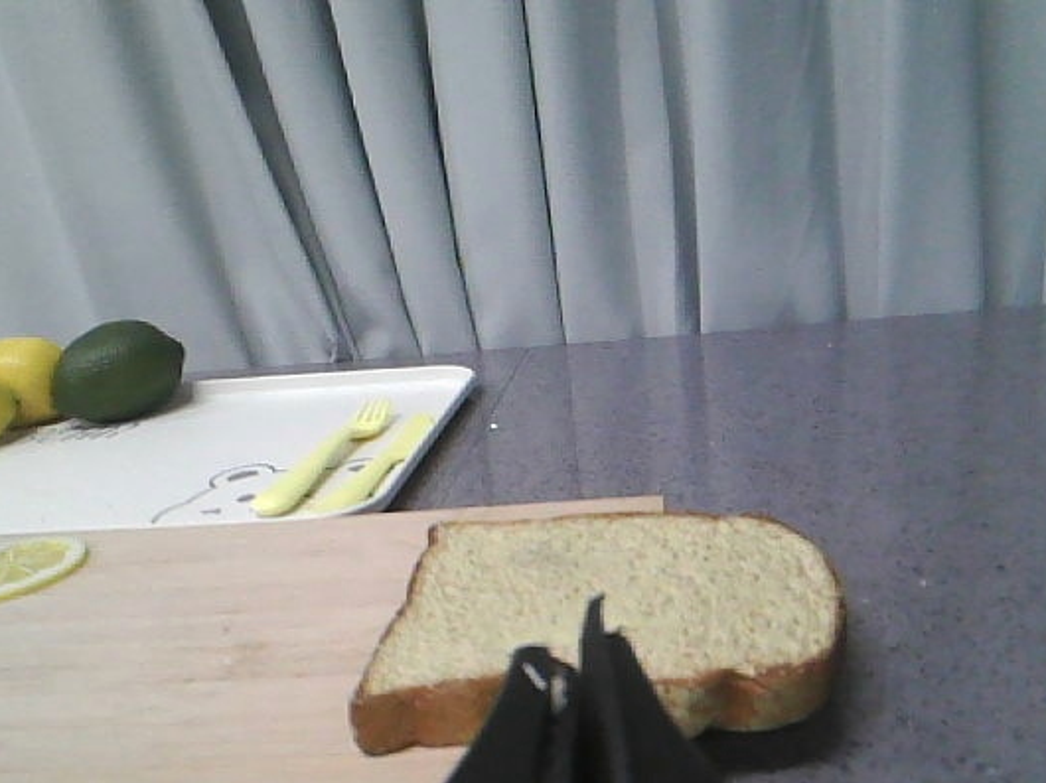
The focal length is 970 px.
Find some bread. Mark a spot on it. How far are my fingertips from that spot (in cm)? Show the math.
Where the fingertips would meet: at (581, 717), depth ≈ 11.7 cm
Bread: at (727, 602), depth ≈ 29.7 cm
Ahead = object depth − fingertip depth = 29.7 − 11.7 = 18.0 cm
Right of the fingertips ≈ 4.9 cm
Down from the fingertips ≈ 1.5 cm
Straight-line distance = √(ahead² + right² + down²) = √(18.0² + 4.9² + 1.5²) = 18.7 cm
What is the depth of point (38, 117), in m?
0.758
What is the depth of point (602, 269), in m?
0.757
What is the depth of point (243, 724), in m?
0.295
